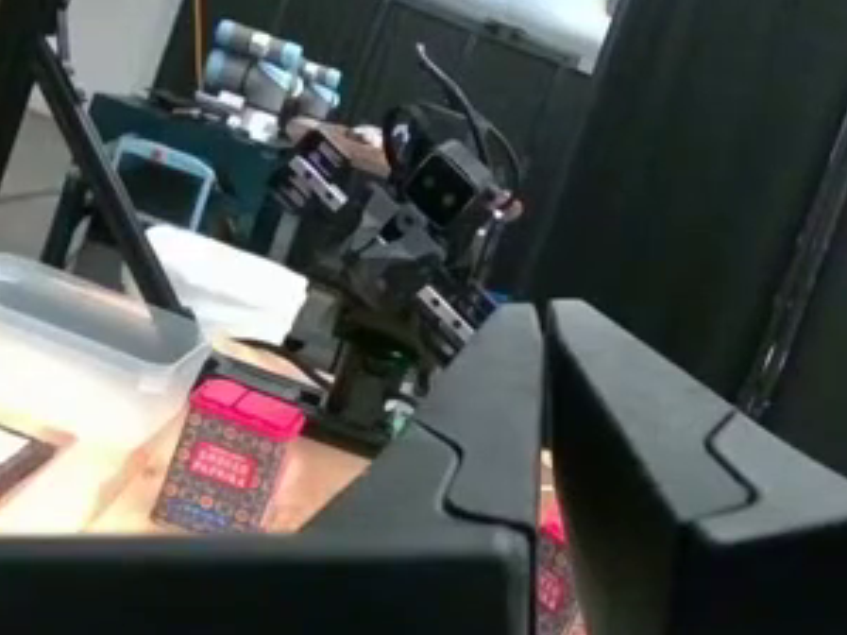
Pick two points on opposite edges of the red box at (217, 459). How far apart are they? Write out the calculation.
Physical span: about 6.3 cm
Opposite edges: (178, 444), (278, 484)
Span in pixels = sqrt((278 - 178)^2 + (484 - 444)^2) = 108 px
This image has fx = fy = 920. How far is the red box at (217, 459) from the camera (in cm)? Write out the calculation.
Distance from the camera = focal length * physical span / span in pixels = 920 * 6.3 / 108 = 53.7 cm
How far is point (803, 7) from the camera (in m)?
1.477
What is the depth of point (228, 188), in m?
2.700
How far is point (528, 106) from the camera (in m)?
4.129
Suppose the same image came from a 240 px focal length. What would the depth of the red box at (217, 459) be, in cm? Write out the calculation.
Distance from the camera = focal length * physical span / span in pixels = 240 * 6.3 / 108 = 14.0 cm
